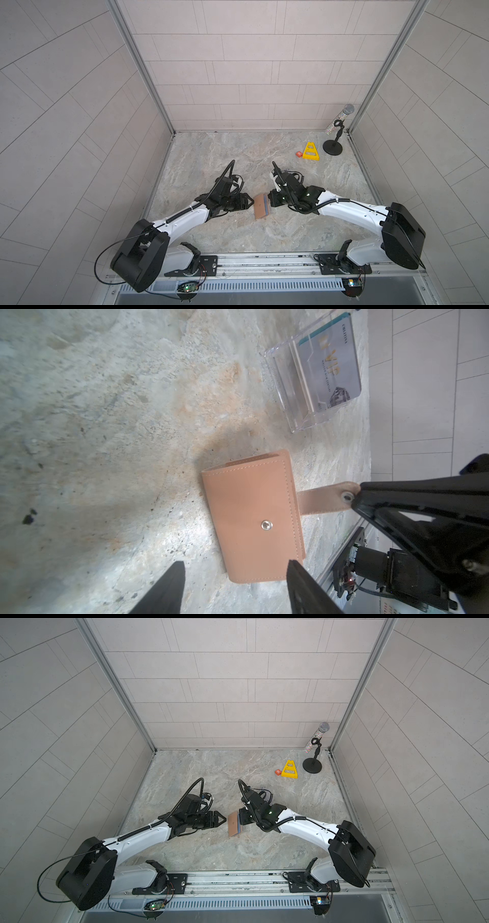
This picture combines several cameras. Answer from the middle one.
Depth-wise, along the approach, the credit card located at column 328, row 364 lies in front of the fingers by nineteen centimetres.
In the photo, the credit card located at column 328, row 364 is found to the right of the gripper.
From the hand camera's perspective, the credit card located at column 328, row 364 is offset from the gripper centerline by ten centimetres up.
